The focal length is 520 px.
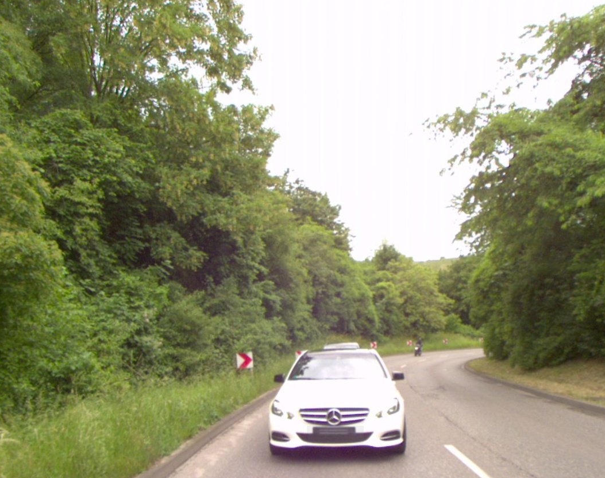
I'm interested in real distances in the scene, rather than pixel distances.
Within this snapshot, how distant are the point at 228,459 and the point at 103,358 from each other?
4.97 m

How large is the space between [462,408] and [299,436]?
6.96 metres

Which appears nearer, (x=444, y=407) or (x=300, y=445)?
(x=300, y=445)

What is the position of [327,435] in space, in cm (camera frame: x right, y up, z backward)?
(31, -235, -595)

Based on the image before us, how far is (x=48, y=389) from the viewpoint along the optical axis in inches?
351

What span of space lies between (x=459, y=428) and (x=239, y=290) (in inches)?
492

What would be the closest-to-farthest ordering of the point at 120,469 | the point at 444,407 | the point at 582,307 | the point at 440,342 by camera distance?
the point at 120,469 < the point at 444,407 < the point at 582,307 < the point at 440,342

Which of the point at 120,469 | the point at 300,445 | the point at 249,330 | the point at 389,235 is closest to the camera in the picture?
the point at 120,469

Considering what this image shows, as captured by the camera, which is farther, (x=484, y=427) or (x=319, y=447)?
(x=484, y=427)

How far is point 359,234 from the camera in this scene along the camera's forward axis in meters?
65.6

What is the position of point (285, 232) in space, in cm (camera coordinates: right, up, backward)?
(-92, 21, -2996)

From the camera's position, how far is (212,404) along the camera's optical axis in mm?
9917

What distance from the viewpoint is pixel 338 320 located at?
45.6 m

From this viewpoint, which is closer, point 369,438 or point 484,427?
point 369,438

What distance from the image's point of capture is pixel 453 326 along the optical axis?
227ft

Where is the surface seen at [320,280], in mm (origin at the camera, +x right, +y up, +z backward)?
(1354, -3107, -38053)

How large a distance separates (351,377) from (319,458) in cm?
291

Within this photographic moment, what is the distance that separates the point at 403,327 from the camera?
56919 mm

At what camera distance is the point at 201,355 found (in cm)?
1505

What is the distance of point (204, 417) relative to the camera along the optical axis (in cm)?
873

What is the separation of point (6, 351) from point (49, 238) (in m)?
4.60

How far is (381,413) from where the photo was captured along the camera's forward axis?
250 inches

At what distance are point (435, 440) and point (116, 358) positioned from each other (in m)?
7.07
